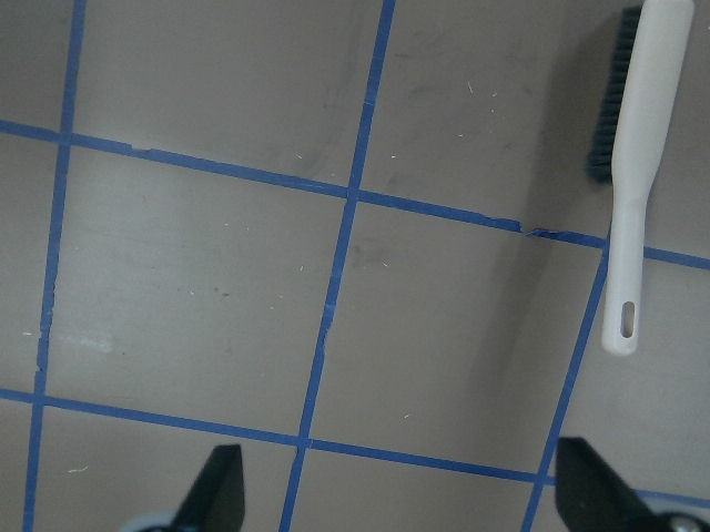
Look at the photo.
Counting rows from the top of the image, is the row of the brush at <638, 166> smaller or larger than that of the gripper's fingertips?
Smaller.

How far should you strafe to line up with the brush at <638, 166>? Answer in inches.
Right 8.0 in.

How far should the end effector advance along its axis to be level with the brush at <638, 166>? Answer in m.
About 0.252 m.

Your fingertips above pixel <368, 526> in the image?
Yes.

